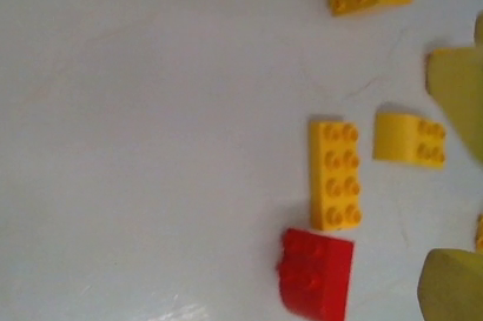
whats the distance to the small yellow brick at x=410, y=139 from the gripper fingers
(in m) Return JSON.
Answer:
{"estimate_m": 0.252}
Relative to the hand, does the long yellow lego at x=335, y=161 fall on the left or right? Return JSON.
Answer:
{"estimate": "right"}
